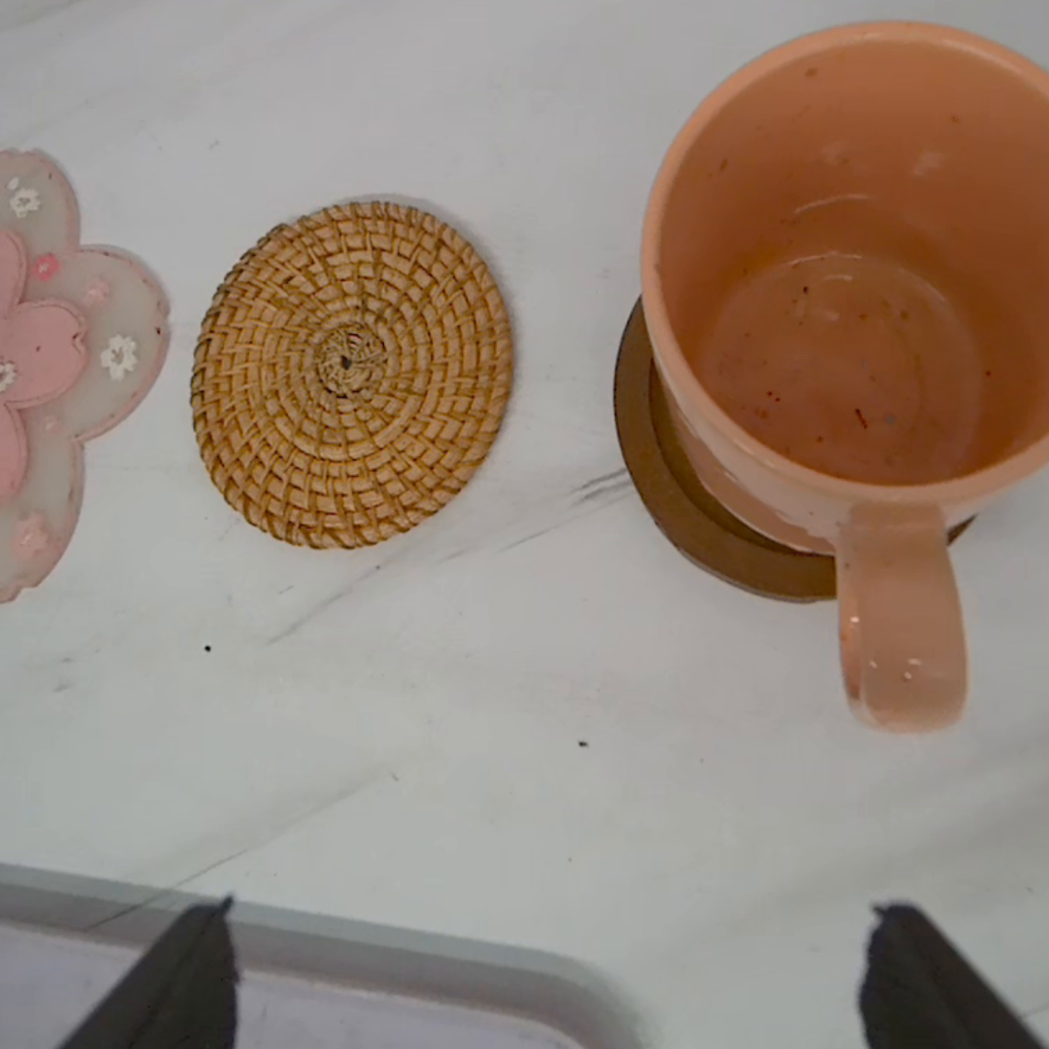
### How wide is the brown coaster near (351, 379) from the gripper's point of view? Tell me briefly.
Something like 10.6 cm.

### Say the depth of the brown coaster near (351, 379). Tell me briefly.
Approximately 29.4 cm.

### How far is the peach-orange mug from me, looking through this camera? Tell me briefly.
Maybe 23.2 cm.

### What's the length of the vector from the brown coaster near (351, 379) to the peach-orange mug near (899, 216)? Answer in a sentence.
I get 16.5 cm.

